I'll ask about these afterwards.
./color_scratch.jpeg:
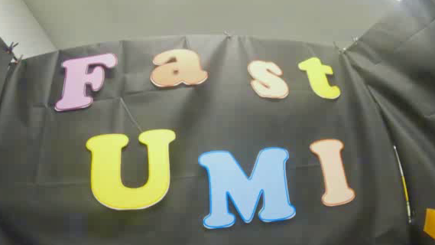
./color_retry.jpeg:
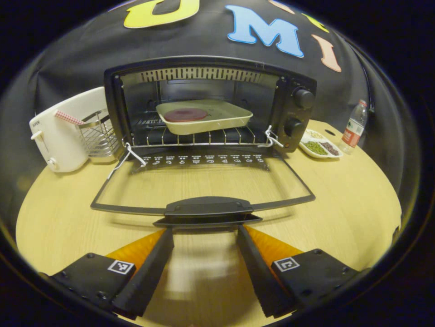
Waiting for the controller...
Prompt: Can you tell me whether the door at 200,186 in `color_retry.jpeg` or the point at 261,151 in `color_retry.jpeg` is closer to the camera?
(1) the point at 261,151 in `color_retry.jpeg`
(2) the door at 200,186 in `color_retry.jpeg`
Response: 2

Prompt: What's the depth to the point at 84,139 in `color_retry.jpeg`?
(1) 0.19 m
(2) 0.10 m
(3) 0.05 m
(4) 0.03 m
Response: 1

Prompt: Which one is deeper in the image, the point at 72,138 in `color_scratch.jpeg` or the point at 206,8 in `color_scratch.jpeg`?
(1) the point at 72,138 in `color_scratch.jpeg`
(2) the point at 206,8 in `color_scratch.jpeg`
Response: 2

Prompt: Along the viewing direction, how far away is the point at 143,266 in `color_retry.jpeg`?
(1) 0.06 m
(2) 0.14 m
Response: 1

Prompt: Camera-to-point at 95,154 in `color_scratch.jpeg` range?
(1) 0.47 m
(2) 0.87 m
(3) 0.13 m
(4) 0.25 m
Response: 2

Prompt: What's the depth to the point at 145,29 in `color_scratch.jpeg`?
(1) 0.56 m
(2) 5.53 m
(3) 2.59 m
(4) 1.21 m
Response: 3

